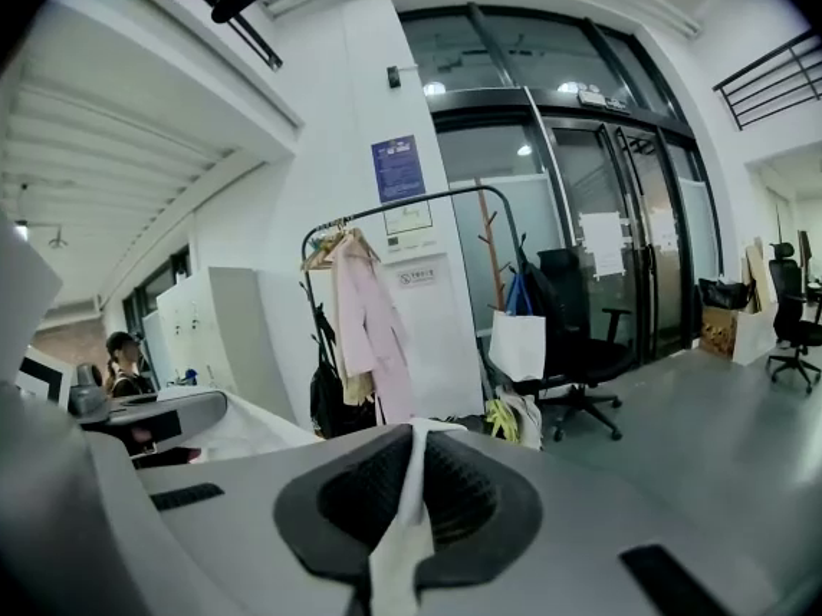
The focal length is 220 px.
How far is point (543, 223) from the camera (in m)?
1.596
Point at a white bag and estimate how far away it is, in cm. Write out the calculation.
Location: (518, 346)
Endpoints: (514, 381), (520, 316)
Span in pixels = √((520 − 514)² + (381 − 316)²) = 65 px
Real span ≈ 28.3 cm
Distance from the camera = focal length × real span ÷ span in pixels = 220 × 28.3 ÷ 65 = 95.8 cm
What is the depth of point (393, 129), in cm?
124.1
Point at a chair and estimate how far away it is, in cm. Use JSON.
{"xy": [582, 349], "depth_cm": 131.4}
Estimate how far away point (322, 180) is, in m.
1.356
